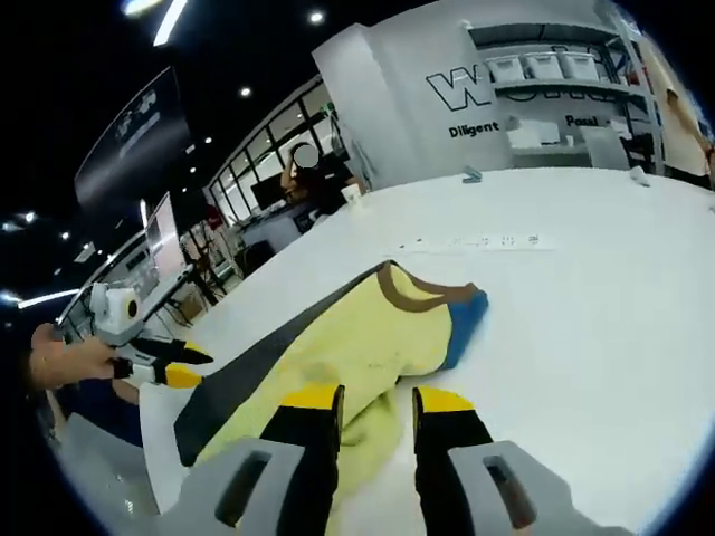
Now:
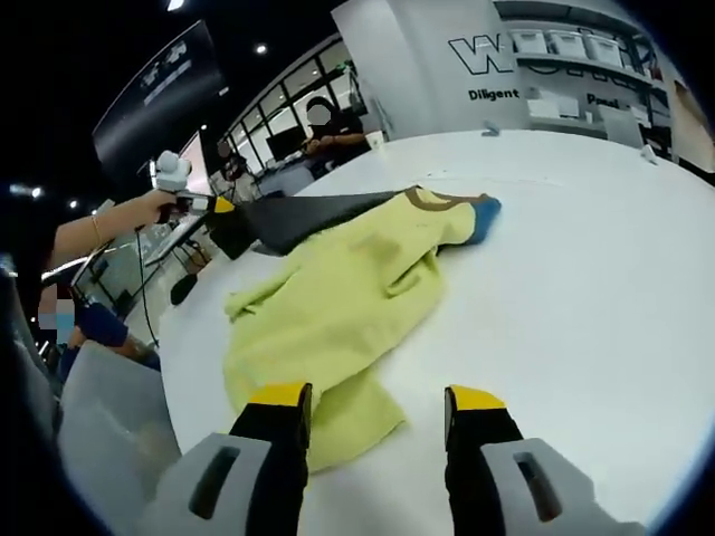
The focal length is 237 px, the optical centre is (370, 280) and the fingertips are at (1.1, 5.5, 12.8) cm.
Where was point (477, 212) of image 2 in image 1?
[454, 323]
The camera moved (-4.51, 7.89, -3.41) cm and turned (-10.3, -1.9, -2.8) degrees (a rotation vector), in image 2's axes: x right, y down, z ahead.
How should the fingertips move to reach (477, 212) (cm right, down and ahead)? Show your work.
In image 1: (454, 323)
Lens distortion: too large to triangulate
Depth ≈ 24.4 cm
Right of the camera ≈ 12.3 cm
Down from the camera ≈ -7.8 cm
Offset = (right, down, depth) − fingertips = (12.3, -7.8, 24.4) − (1.1, 5.5, 12.8) = (11.2, -13.3, 11.6) cm
Would the fingertips close on that exact spot? no
